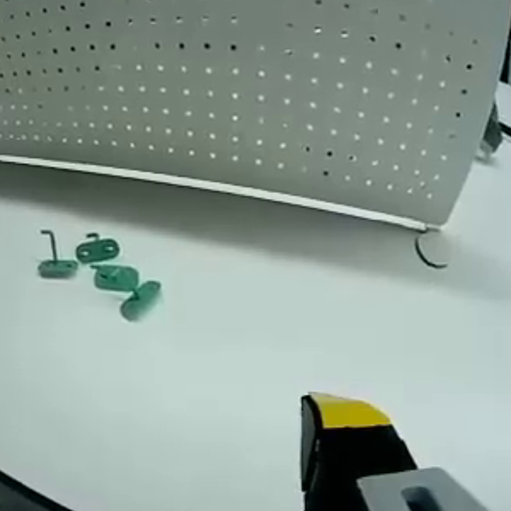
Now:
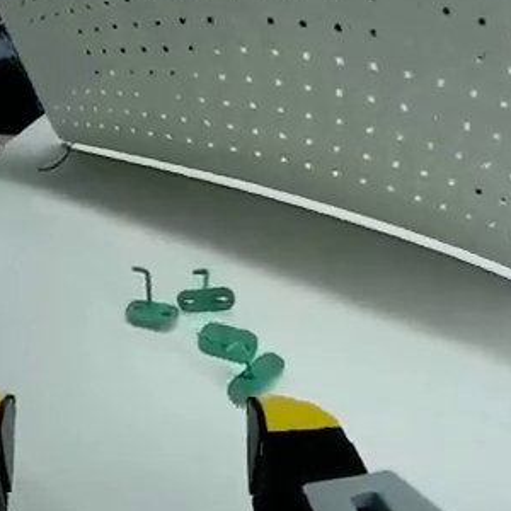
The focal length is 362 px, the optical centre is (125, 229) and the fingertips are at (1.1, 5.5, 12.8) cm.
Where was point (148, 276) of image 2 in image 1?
[52, 237]
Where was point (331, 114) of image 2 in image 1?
[205, 110]
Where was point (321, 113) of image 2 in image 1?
[198, 110]
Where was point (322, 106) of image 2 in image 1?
[199, 105]
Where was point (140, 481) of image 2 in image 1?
[62, 391]
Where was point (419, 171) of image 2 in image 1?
[280, 144]
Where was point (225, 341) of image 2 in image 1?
[114, 277]
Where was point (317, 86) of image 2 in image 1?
[194, 90]
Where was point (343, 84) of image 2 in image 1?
[216, 87]
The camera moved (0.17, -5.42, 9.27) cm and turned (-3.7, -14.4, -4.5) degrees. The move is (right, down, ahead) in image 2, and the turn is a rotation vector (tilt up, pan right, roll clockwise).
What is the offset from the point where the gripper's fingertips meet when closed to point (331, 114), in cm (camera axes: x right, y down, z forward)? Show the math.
Match in image 1: (205, 110)
Lens distortion: too large to triangulate
Depth by eye: about 23.7 cm
Right of the camera: about 15.9 cm
Down from the camera: about -8.9 cm
Offset = (right, down, depth) - fingertips = (15.9, -8.9, 23.7) - (1.1, 5.5, 12.8) = (14.8, -14.4, 10.9) cm
Would the fingertips close on that exact spot? no
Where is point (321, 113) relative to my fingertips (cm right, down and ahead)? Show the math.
Match in image 1: (198, 110)
Lens distortion: too large to triangulate
Depth by eye: about 24.3 cm
Right of the camera: about 15.3 cm
Down from the camera: about -9.1 cm
Offset = (right, down, depth) - fingertips = (15.3, -9.1, 24.3) - (1.1, 5.5, 12.8) = (14.2, -14.6, 11.5) cm
Would the fingertips close on that exact spot? no
